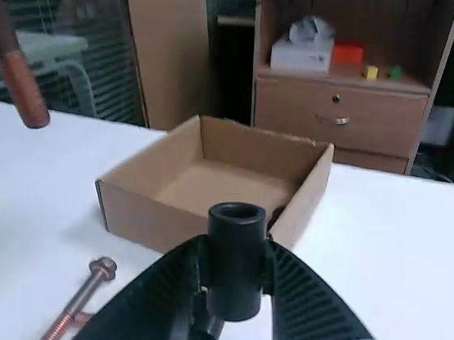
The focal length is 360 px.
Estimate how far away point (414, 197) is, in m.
0.379
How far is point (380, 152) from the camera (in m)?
1.194
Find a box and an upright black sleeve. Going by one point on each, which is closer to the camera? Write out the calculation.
Box: at (144, 203), depth ≈ 27.3 cm
Upright black sleeve: at (236, 230), depth ≈ 11.7 cm
Depths: 11.7 < 27.3
Closer: upright black sleeve
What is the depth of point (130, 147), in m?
0.453
